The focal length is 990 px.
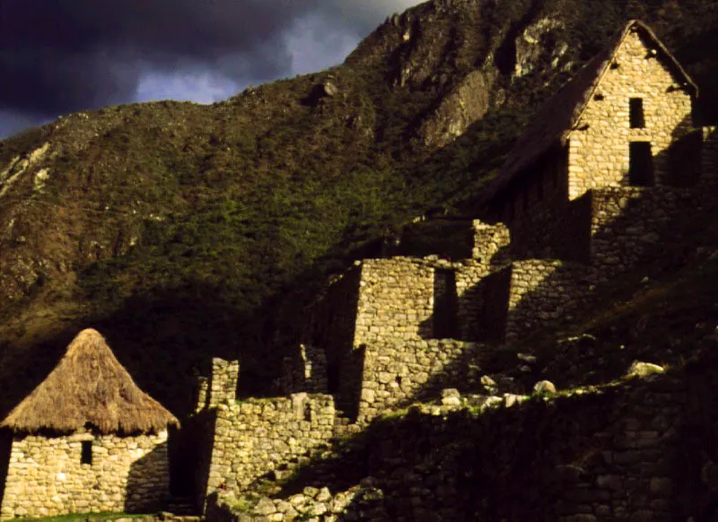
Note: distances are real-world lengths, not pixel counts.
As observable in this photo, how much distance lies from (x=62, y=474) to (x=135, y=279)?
29291 mm

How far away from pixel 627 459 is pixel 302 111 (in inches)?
2297

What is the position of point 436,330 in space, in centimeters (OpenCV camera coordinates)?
(176, 158, 2253)

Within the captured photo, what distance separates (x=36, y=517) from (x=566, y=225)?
1244 centimetres

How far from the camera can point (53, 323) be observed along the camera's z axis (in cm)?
4456

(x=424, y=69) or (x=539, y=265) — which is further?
(x=424, y=69)

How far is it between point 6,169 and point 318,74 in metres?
22.3

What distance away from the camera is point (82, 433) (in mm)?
19609

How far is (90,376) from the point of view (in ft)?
66.8

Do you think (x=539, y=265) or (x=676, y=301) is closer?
(x=676, y=301)

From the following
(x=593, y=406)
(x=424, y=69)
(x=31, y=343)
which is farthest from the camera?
(x=424, y=69)

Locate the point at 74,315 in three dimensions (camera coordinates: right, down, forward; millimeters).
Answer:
(-12949, 2475, 45188)

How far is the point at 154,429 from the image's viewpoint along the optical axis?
20.0 m

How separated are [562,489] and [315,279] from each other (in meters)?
34.6

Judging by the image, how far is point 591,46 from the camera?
63094 mm

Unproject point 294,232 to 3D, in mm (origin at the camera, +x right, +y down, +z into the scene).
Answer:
(-3265, -1439, 50438)

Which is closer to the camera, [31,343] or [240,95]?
[31,343]

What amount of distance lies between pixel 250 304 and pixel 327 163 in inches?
714

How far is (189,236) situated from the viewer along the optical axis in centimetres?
5175

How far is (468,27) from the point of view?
7081 centimetres

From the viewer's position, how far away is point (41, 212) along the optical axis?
56.5 meters

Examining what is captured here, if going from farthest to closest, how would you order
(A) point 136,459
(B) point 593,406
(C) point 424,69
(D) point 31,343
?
(C) point 424,69 > (D) point 31,343 > (A) point 136,459 > (B) point 593,406

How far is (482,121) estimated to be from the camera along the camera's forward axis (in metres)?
60.8
